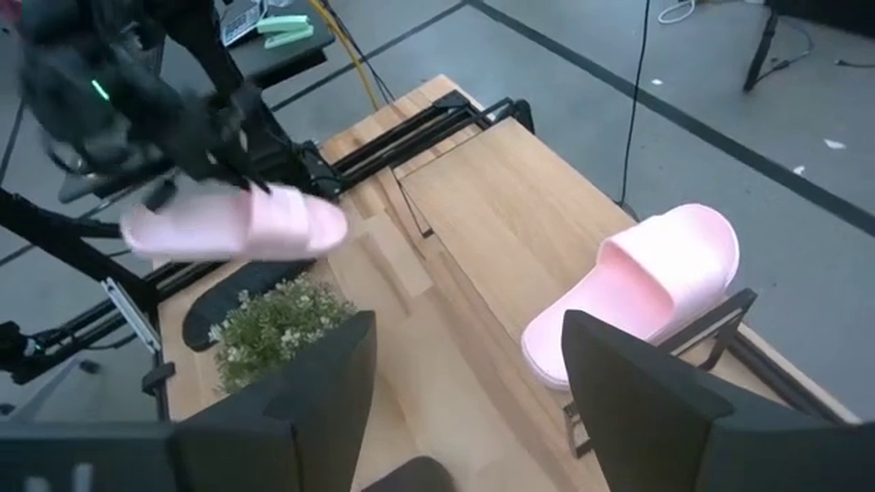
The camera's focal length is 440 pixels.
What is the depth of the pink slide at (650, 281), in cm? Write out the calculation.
True size ≈ 22.3 cm
Endpoints: (522, 345), (736, 240)
Apparent size = √((736 - 522)² + (345 - 240)²) = 238 px
Depth = focal length · true size / apparent size = 440 · 22.3 / 238 = 41.2 cm
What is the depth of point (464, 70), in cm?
255.1
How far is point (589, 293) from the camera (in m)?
0.438
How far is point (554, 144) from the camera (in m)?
2.003
